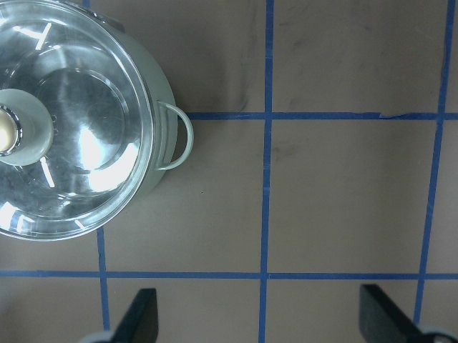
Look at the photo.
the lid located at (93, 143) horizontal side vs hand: left
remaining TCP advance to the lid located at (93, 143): 27 centimetres
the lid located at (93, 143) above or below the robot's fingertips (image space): above
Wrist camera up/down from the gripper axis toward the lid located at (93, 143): up
